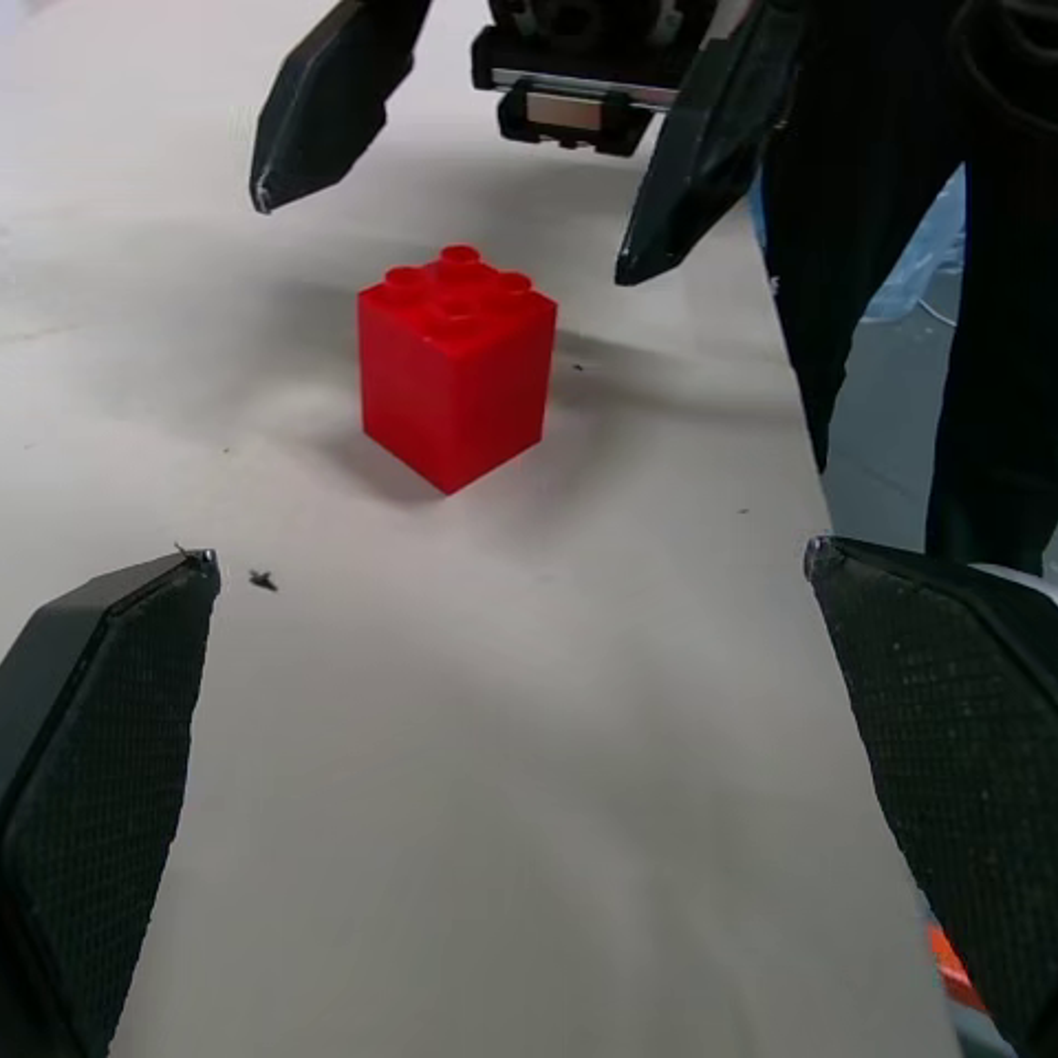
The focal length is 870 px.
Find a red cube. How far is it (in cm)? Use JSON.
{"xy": [455, 331], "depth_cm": 17.4}
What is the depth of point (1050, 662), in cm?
6.7
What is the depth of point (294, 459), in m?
0.21
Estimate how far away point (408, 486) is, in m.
0.20
